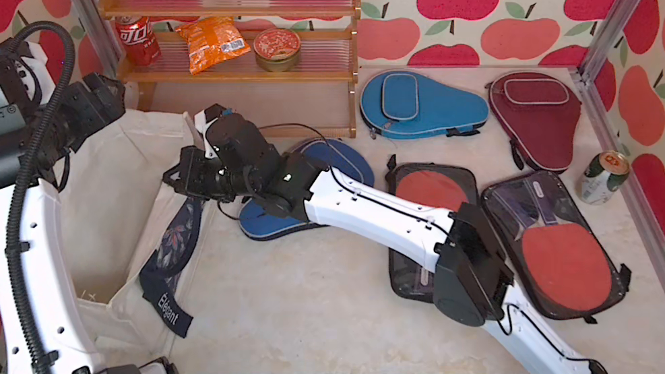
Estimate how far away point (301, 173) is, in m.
0.648
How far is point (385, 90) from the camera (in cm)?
113.9
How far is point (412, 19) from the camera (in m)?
1.170
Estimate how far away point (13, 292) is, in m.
0.396
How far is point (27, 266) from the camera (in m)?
0.410
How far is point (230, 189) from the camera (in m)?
0.703
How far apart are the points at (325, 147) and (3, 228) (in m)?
0.670
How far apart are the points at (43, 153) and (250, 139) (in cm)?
24.0
